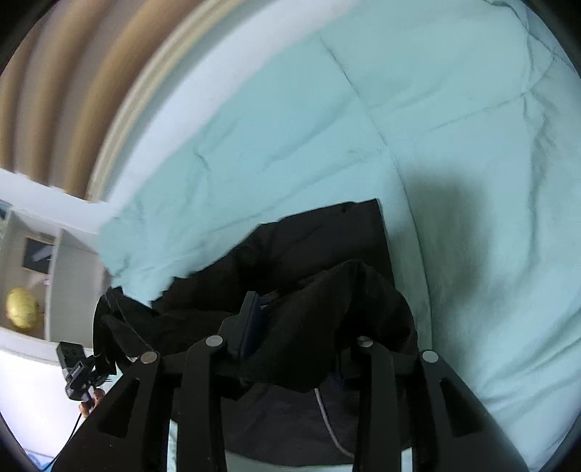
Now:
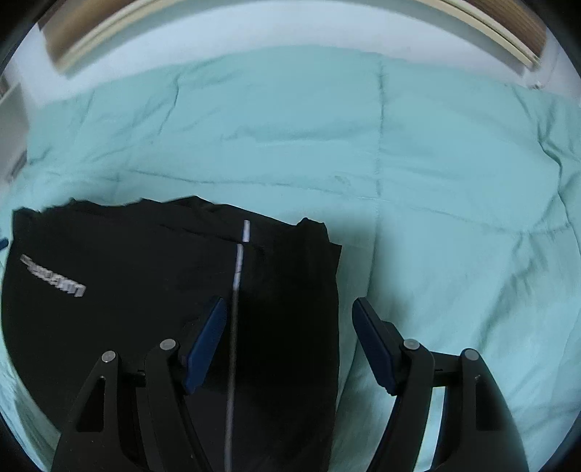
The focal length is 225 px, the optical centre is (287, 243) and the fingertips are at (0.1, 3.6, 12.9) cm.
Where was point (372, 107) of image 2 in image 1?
[340, 79]
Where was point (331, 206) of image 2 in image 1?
[359, 174]
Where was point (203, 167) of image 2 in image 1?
[259, 200]
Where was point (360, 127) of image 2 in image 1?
[343, 102]
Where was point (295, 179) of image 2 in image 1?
[324, 171]
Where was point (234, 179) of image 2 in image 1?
[284, 195]
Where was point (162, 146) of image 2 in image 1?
[220, 203]
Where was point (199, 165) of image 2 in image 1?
[255, 200]
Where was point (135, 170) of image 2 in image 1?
[211, 231]
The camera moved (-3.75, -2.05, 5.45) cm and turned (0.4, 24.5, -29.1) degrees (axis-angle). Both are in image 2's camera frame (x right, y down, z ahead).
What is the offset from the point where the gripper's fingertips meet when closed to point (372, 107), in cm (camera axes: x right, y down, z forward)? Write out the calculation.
Same point in image 1: (340, 79)
Lens distortion: too large to triangulate
Depth by eye ≈ 22.1 cm
Right of the camera ≈ 10.2 cm
Down from the camera ≈ -16.4 cm
Offset = (right, down, depth) - fingertips = (10.2, -16.4, 22.1) - (0.1, 3.6, 12.9) = (10.1, -20.0, 9.2) cm
Would closing now pinch that exact spot? no
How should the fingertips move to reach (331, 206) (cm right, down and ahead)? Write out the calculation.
Same point in image 1: (359, 174)
Lens distortion: too large to triangulate
Depth by eye ≈ 21.5 cm
Right of the camera = (x - centre x) · depth / focal length = (331 - 287) · 21.5 / 225 = 4.2 cm
Down from the camera = (y - centre y) · depth / focal length = (206 - 243) · 21.5 / 225 = -3.5 cm
Offset = (right, down, depth) - fingertips = (4.2, -3.5, 21.5) - (0.1, 3.6, 12.9) = (4.1, -7.1, 8.6) cm
Would closing now pinch that exact spot? no
